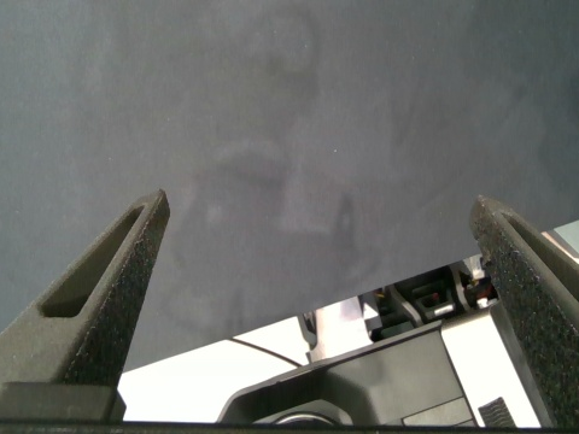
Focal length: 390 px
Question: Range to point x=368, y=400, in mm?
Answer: about 348 millimeters

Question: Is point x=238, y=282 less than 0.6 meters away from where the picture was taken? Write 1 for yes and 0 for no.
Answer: 1

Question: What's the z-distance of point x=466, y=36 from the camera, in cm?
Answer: about 28.6 centimeters

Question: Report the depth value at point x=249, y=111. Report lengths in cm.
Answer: about 27.2 centimeters

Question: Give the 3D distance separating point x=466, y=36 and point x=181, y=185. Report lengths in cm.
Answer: about 23.3 centimeters

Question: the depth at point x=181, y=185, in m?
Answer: about 0.273 meters

